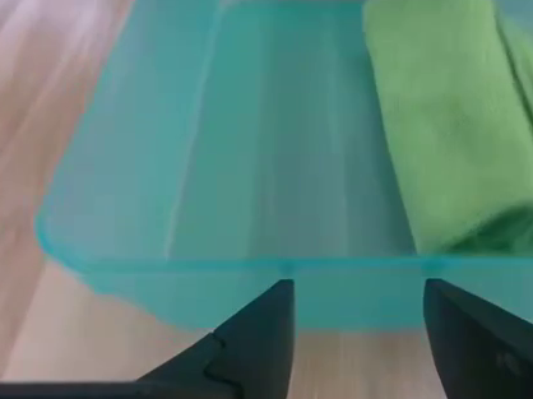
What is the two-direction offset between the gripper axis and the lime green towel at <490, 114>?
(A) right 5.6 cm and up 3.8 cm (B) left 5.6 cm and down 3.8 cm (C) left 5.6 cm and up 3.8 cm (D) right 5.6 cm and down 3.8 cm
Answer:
(A) right 5.6 cm and up 3.8 cm
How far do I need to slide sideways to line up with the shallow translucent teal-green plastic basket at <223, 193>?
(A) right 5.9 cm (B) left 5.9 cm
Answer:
(B) left 5.9 cm
